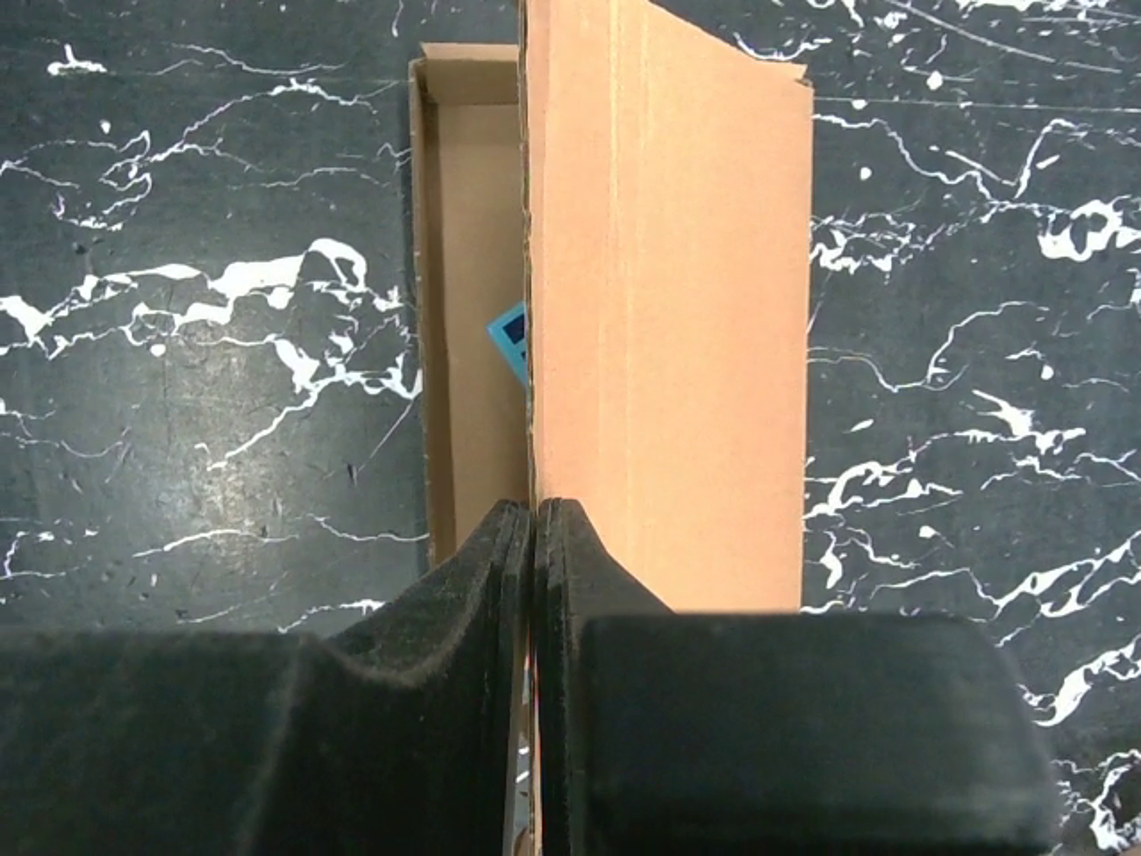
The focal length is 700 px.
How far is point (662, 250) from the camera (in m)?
0.187
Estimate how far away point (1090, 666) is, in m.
0.337
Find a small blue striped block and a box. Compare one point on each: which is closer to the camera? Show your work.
Small blue striped block: at (508, 329), depth ≈ 23.9 cm
Box: at (632, 200), depth ≈ 17.8 cm
Depths: 17.8 < 23.9
Answer: box
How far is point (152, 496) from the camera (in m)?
0.239
